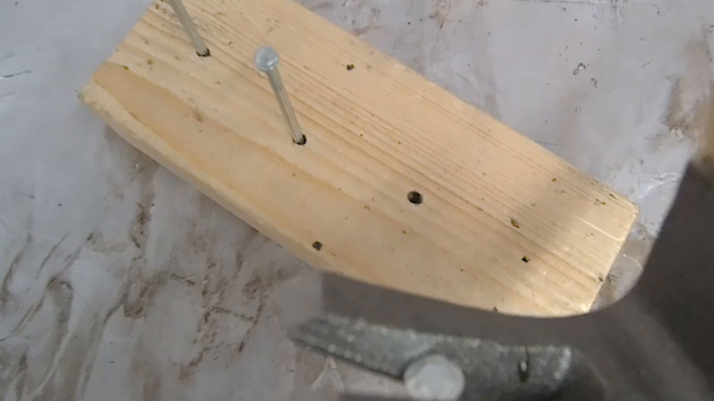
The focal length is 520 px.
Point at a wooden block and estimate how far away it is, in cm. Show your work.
Position in the image: (357, 167)
Endpoints: (304, 261), (417, 72)
Apparent size = sqrt((417 - 304)**2 + (261 - 72)**2) = 220 px
Physical size ~ 7.8 cm
Distance = focal length * physical size / apparent size = 520 * 7.8 / 220 = 18.4 cm
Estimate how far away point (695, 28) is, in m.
0.247
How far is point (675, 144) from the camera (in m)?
0.232
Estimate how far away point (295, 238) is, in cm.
18.0
